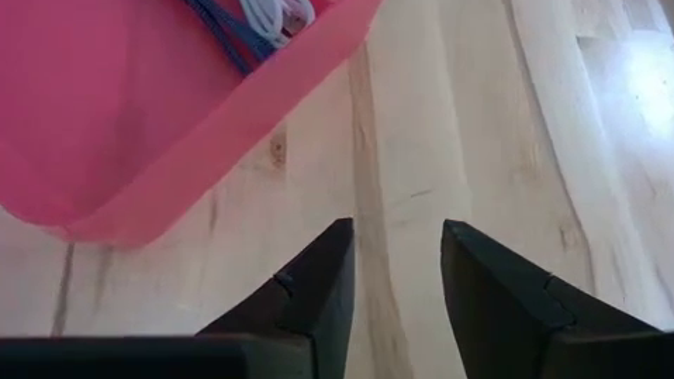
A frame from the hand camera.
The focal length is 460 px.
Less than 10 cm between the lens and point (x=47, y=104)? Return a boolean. false
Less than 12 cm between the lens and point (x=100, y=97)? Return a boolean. false
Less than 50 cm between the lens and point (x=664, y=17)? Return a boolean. true
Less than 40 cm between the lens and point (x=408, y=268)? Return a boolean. true
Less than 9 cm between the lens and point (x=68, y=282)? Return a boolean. false
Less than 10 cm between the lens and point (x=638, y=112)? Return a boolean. false
